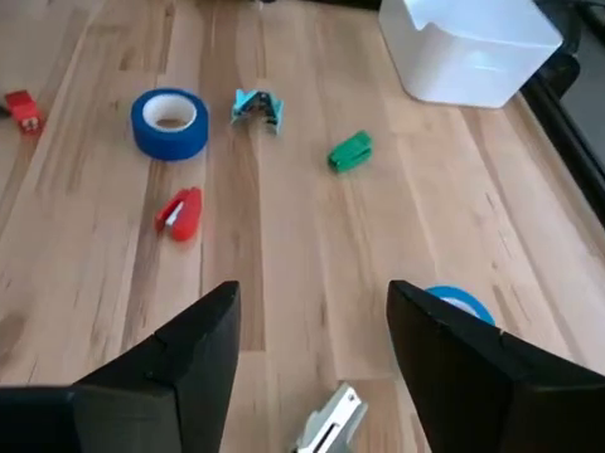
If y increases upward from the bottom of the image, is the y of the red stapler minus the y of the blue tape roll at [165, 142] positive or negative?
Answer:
negative
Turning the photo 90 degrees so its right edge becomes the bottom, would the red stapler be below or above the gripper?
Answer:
above
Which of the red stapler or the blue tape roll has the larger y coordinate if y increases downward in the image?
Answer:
the red stapler
